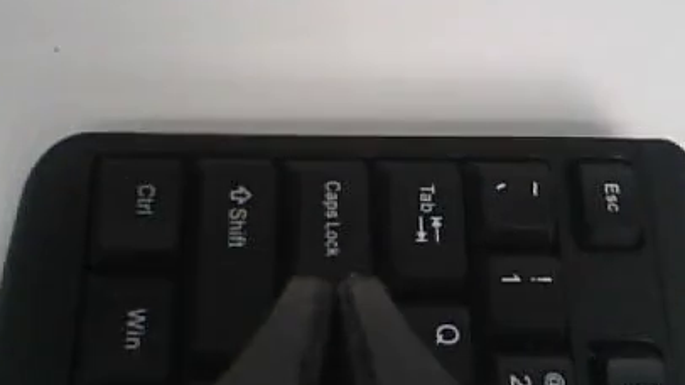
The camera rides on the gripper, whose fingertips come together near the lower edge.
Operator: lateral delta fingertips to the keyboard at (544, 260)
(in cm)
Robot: right by 4.3
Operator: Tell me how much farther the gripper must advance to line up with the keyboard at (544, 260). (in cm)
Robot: 4.7
